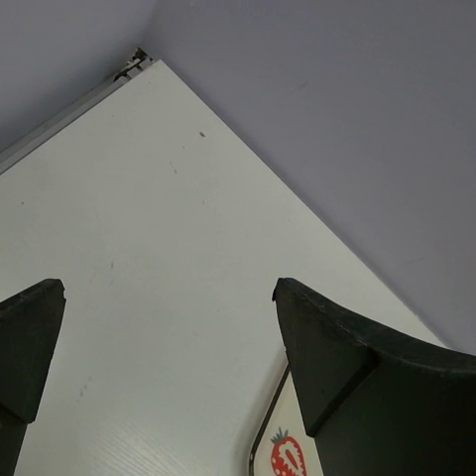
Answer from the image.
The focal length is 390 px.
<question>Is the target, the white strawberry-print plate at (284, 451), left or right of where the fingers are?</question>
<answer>right</answer>
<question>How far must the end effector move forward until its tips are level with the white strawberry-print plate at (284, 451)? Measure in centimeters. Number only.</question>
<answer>1.0</answer>
